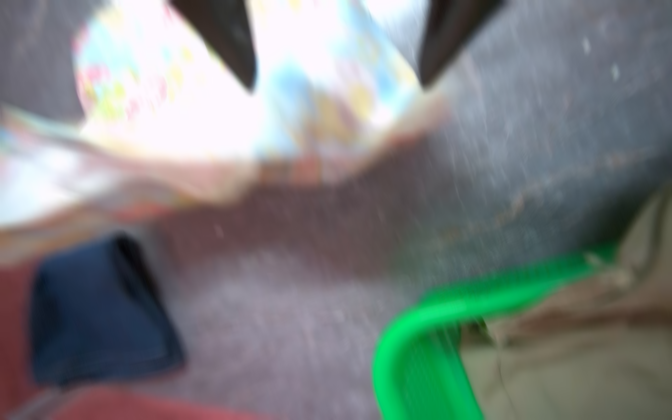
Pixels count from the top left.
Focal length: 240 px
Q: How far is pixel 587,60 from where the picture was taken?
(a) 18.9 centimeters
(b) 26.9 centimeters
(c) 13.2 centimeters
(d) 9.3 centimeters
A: (a)
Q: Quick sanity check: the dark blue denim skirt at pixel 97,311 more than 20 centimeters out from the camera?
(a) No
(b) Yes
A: (b)
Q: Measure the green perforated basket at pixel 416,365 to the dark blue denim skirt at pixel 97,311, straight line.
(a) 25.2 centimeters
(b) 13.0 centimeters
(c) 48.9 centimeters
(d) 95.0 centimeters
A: (c)
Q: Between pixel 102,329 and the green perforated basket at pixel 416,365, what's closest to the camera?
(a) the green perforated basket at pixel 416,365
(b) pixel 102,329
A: (a)
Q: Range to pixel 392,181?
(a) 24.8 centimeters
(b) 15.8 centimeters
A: (a)
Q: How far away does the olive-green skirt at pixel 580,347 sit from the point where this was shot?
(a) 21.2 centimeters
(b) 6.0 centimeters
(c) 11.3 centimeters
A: (a)
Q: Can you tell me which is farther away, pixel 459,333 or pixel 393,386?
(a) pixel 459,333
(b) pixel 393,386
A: (a)
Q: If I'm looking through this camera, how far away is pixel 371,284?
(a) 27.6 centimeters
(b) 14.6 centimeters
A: (a)
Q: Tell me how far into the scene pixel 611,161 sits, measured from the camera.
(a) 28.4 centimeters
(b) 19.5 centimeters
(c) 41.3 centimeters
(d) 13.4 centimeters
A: (b)
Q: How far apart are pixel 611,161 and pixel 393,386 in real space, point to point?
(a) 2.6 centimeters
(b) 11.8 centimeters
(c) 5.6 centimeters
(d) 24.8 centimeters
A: (d)
